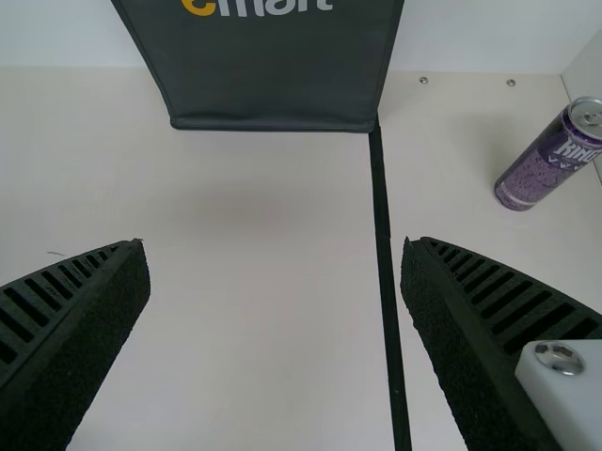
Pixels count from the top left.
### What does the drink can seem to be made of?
Metal, probably aluminium

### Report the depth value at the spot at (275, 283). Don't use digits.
Forty-four centimetres

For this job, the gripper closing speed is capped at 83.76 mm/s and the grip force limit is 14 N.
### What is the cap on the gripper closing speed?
83.76 mm/s

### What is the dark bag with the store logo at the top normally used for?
It is normally used for carrying shopping.

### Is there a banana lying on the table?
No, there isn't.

